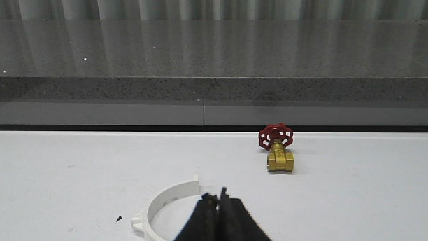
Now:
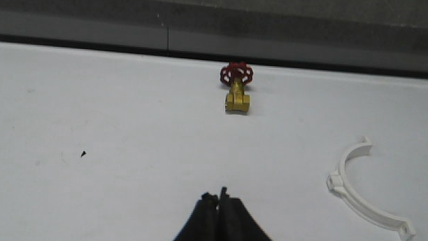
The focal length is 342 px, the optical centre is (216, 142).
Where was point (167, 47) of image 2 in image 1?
[203, 123]
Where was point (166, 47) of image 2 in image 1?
[202, 123]
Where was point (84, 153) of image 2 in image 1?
[120, 217]
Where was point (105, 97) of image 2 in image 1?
[144, 168]
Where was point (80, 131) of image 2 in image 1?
[116, 198]
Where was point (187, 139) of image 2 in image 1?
hidden
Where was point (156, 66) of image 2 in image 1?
[193, 140]
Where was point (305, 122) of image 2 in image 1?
[359, 178]
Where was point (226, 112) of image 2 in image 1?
[269, 172]
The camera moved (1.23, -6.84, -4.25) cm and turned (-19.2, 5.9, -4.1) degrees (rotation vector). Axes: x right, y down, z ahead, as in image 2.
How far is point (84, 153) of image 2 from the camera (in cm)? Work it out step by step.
Match in image 1: (120, 217)
Lens distortion: small
Corrected for the turn = (120, 217) rotated by (19.2, -5.9, 4.1) degrees = (81, 93)
Disparity in y = 93 − 153 = -60 px
Pixels from centre = 93 − 142 = -49 px
Depth = (focal length × move down − pixels from centre × move ahead) ÷ disparity = (342 × (-6.84) − (-49) × (-4.25)) ÷ (-60) = (-2339.28 − 208.25) ÷ (-60) = -2547.53 ÷ (-60) = 42.5 cm
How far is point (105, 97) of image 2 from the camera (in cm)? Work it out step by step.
Match in image 1: (144, 168)
Lens distortion: small
Corrected for the turn = (144, 168) rotated by (19.2, -5.9, 4.1) degrees = (105, 43)
Disparity in y = 43 − 97 = -54 px
Pixels from centre = 43 − 142 = -99 px
Depth = (focal length × move down − pixels from centre × move ahead) ÷ disparity = (342 × (-6.84) − (-99) × (-4.25)) ÷ (-54) = (-2339.28 − 420.75) ÷ (-54) = -2760.03 ÷ (-54) = 51.1 cm
